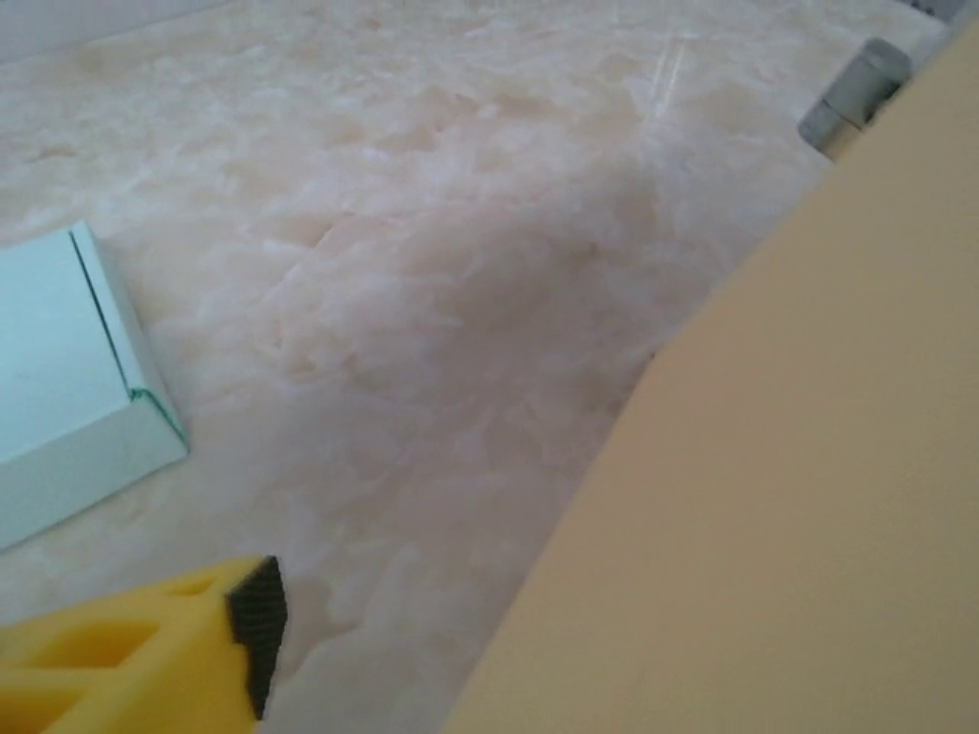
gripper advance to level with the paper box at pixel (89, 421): 104 millimetres
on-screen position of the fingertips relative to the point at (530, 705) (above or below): above
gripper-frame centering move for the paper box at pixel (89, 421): 133 millimetres to the left; 31 millimetres down
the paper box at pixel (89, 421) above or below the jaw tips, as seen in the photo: above
